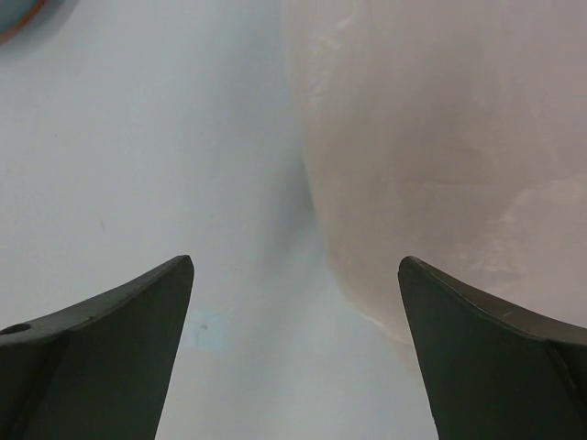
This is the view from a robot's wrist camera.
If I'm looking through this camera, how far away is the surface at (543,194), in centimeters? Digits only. 28.4
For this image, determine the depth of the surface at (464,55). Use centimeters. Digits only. 28.0
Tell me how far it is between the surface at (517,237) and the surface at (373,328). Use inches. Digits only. 5.4
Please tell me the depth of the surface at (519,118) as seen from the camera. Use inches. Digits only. 11.0
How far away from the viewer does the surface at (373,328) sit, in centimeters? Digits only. 30.1
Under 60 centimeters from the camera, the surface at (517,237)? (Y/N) Y
